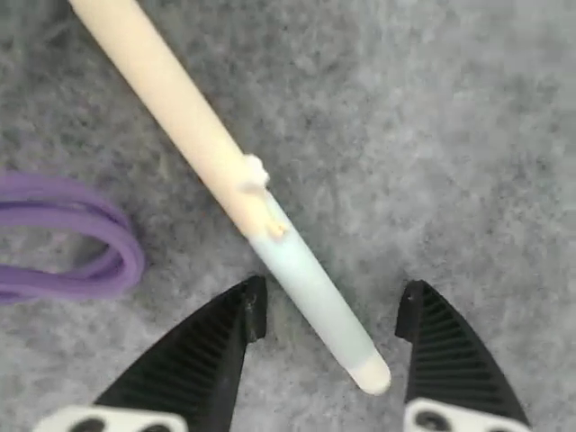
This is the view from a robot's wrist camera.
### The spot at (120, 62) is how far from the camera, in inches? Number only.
3.6

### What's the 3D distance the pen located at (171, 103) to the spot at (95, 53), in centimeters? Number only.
2.2

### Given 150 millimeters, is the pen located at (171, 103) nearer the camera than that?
Yes

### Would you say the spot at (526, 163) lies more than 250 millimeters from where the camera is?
No

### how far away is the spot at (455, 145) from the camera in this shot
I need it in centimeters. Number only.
11.2

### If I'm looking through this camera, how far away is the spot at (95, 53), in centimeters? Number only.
9.5

